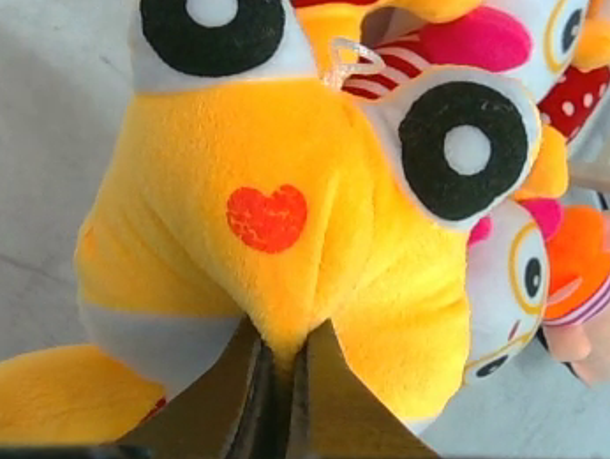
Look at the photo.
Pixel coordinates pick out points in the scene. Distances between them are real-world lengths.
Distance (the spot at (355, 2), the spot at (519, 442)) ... 48.5 cm
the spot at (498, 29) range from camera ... 28.0 cm
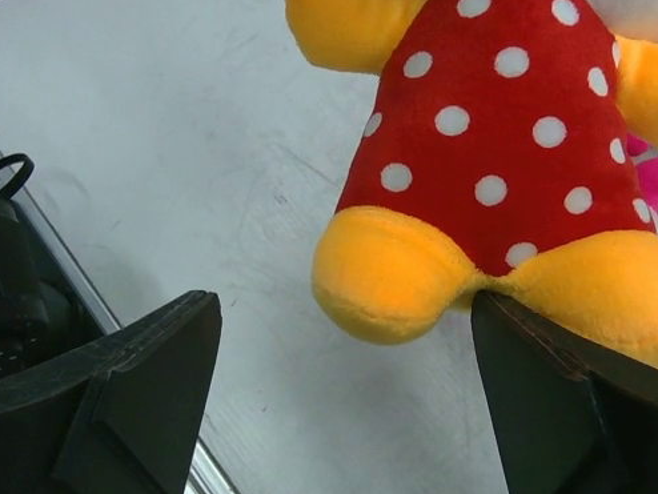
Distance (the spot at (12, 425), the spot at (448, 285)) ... 9.3 cm
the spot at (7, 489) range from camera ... 6.3 cm
